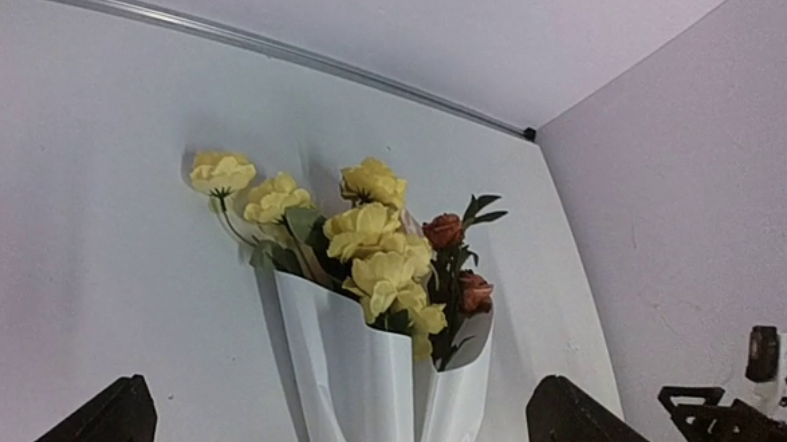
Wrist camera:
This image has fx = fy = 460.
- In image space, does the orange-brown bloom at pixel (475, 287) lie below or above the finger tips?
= above
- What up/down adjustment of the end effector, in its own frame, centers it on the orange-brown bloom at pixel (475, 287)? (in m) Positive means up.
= -0.183
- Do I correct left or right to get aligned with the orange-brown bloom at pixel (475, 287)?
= right
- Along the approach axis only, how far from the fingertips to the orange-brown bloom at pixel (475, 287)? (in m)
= 0.261
